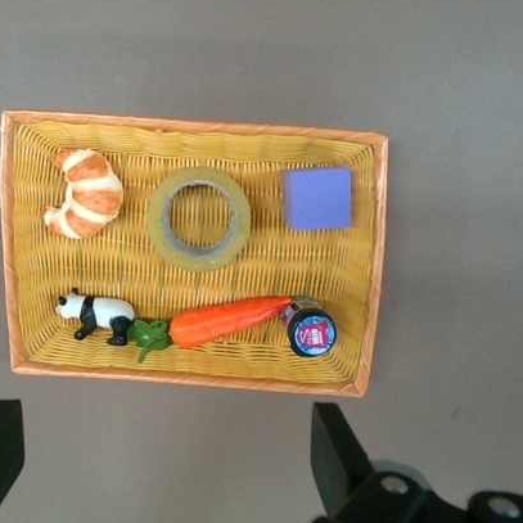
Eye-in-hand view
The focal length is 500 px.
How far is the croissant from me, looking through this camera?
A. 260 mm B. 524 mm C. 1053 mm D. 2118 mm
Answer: B. 524 mm
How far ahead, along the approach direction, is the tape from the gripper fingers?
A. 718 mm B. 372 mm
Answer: B. 372 mm
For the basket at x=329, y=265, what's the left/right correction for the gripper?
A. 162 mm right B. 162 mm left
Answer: A. 162 mm right
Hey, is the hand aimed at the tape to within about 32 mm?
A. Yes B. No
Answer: A. Yes
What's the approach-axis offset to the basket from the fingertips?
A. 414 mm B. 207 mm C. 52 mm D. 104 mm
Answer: A. 414 mm
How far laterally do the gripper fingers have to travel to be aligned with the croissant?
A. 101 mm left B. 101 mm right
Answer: A. 101 mm left
